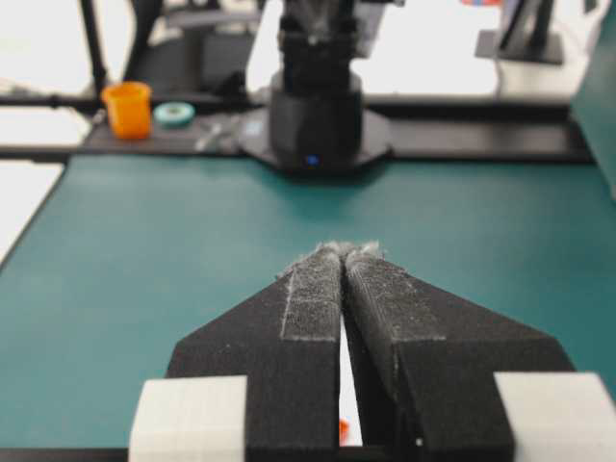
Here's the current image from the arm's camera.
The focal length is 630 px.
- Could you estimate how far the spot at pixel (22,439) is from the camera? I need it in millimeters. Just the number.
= 447
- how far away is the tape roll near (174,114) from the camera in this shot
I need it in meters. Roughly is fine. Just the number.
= 0.91
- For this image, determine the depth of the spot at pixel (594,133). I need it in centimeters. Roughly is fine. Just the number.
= 82
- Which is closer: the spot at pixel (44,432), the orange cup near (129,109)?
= spot at pixel (44,432)
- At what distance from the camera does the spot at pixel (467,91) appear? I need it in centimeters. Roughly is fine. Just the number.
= 101
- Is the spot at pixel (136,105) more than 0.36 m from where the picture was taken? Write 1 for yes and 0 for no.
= 1
